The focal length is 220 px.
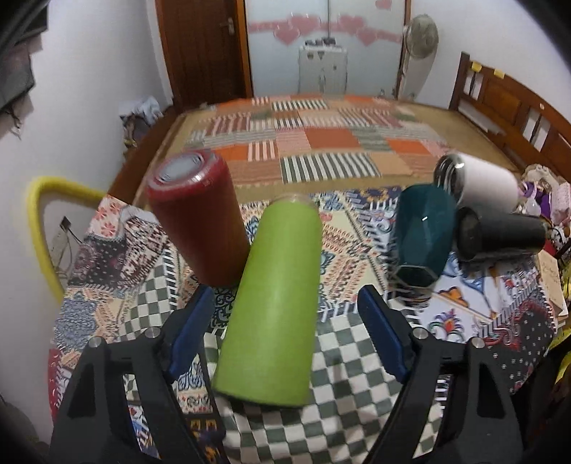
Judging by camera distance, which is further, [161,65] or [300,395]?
[161,65]

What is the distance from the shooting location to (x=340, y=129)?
2.571 ft

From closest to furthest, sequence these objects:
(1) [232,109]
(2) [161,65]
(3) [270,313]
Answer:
(3) [270,313] < (1) [232,109] < (2) [161,65]

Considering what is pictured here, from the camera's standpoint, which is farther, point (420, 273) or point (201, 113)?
point (201, 113)

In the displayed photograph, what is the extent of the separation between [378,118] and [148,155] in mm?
1002

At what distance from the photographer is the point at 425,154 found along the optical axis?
684mm

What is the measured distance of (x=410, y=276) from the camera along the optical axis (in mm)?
179

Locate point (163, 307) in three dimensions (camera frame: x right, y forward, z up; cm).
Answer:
(-14.0, 21.8, -8.7)

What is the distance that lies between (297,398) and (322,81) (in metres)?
1.791

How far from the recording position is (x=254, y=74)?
5.169 ft

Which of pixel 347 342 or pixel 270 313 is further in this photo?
pixel 347 342

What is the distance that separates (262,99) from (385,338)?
49.14 inches

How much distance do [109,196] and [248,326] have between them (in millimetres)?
565

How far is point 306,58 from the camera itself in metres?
1.239

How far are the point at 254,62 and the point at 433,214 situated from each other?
199.6 cm

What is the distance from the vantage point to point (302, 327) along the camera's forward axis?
13.7 cm

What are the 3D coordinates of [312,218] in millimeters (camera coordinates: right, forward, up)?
(24, 191, 11)

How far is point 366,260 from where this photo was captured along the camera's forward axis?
220 mm

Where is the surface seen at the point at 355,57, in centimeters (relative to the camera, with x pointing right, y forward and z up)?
(63.5, 148.6, 158.6)

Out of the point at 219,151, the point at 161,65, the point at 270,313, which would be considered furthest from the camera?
the point at 161,65

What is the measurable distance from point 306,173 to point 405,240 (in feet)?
1.530

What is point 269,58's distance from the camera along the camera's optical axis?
1.473 meters

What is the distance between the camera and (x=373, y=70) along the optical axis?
1577 mm
